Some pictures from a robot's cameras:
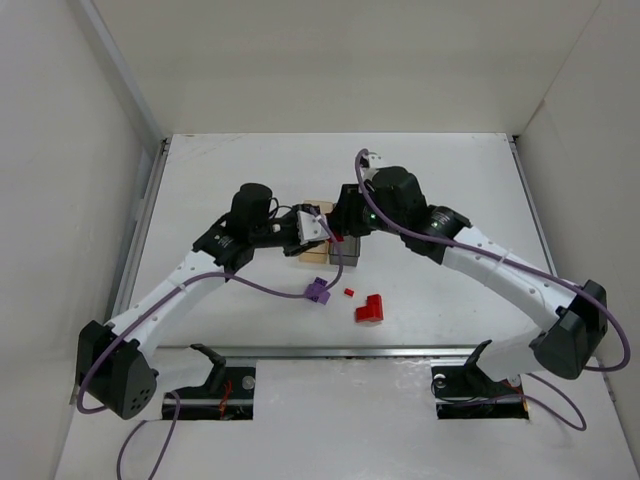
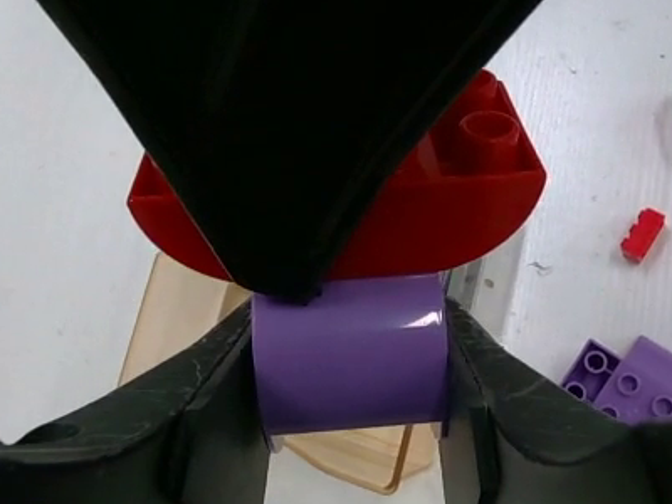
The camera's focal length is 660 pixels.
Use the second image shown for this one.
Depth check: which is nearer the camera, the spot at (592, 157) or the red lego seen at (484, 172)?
red lego seen at (484, 172)
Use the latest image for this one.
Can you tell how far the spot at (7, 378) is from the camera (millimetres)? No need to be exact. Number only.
468
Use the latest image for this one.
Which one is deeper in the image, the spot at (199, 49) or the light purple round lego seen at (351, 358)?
light purple round lego seen at (351, 358)
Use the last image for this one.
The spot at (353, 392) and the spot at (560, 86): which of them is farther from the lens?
spot at (560, 86)
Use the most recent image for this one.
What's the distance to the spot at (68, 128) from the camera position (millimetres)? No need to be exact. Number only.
496
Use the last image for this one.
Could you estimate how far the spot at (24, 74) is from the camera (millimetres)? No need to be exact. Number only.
528
